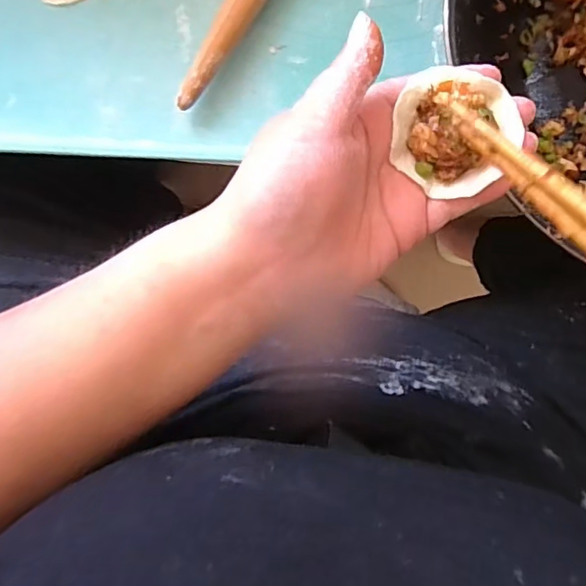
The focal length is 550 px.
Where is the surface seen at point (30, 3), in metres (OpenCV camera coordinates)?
(-0.172, -0.196, 0.386)

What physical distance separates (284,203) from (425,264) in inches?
31.09

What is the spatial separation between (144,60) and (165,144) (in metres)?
0.058

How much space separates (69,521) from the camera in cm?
21.6

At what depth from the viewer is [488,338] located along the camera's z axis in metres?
0.470

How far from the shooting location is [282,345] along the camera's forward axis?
0.357 metres

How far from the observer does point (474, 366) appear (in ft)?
1.165

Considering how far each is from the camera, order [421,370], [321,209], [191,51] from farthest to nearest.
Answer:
[191,51] > [421,370] > [321,209]

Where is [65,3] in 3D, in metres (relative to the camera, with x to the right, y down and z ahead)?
(-0.149, -0.195, 0.382)

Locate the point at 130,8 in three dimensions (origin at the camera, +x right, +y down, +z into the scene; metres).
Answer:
(-0.108, -0.195, 0.382)

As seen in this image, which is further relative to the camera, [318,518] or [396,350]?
[396,350]

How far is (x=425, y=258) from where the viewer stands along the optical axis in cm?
95.3

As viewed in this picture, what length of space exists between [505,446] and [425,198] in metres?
0.176

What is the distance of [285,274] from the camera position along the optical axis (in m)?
0.215

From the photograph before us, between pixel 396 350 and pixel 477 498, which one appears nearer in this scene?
pixel 477 498

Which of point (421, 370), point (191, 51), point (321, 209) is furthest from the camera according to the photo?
point (191, 51)

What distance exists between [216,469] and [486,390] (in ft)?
0.629

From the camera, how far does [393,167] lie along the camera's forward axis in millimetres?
234

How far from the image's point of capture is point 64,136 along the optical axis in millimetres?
396

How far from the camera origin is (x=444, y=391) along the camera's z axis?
1.096 ft

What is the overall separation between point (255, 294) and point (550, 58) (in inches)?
12.12

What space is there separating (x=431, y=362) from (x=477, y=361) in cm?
3.7

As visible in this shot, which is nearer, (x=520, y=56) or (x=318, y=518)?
(x=318, y=518)
